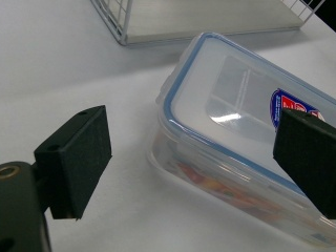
How do the spot at (63, 235) and the spot at (150, 127) compare, which is closer to the camera? Format: JSON
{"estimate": "spot at (63, 235)"}

Is the spot at (160, 61) set back farther from the camera than the box @ (248, 136)? Format: JSON
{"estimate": true}

how far away is the spot at (160, 61) from the box @ (248, 136)
Give it in cm. A rough figure will do. Format: JSON
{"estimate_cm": 15}

Which has the lower depth value, the spot at (88, 95) or the spot at (25, 169)? Format: JSON
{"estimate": "spot at (25, 169)"}

distance camera the spot at (83, 233)
Give it in cm. A rough figure will do. Format: JSON
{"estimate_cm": 15}

What's the depth to the spot at (58, 228) in cm? A rough figure will do. Format: JSON
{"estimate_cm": 14}

Please give distance of the spot at (63, 235) from the spot at (83, 233). Give it in cm. A rough figure will do. Format: JSON
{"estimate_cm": 1}

